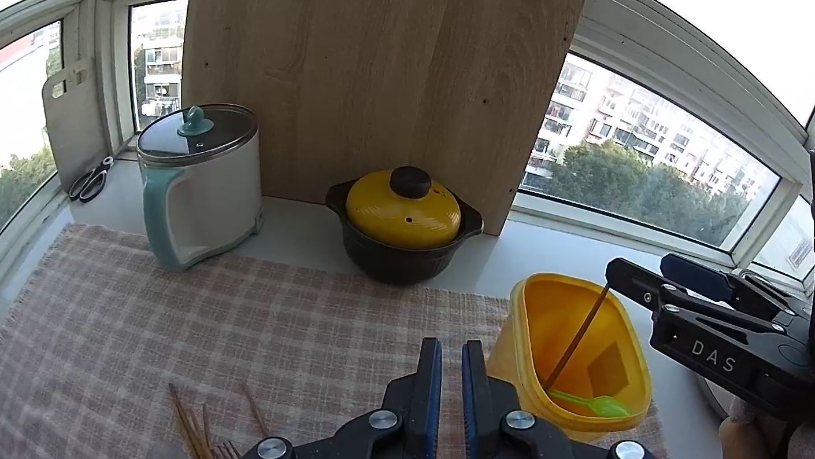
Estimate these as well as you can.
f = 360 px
If this image were split down the middle into two tiles, which tile would lack the white kettle, right or left?

right

If the goal is to get the white kettle nearer the photo's vertical midline, should I tap its right or left side?

left

